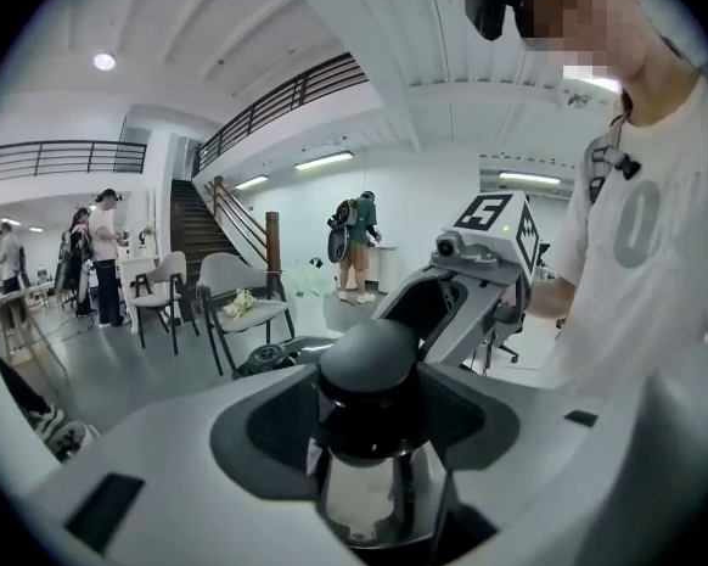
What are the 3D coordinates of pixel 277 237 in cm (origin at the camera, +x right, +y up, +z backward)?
(-114.9, 67.4, -263.6)

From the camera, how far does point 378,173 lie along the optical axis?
9.334 ft

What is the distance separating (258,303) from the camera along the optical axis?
1.10 m

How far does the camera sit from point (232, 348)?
1.38m

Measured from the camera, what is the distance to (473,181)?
2.27 meters

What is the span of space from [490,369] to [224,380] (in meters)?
2.19

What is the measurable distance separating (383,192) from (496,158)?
2347 millimetres

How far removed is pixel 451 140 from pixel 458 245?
3.34 meters

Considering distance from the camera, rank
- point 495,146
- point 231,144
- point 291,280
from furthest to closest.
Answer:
point 231,144, point 495,146, point 291,280

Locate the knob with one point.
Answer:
[366,363]

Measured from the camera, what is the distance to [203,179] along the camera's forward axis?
3.40 m

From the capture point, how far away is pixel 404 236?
2903 mm

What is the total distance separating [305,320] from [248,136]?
12.316ft

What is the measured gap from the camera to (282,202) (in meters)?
3.81

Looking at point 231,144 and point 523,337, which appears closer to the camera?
point 523,337

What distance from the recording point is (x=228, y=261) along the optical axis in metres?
1.13

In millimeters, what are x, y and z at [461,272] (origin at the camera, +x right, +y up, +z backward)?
(101, 10, -156)

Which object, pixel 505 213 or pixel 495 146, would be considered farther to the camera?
pixel 495 146
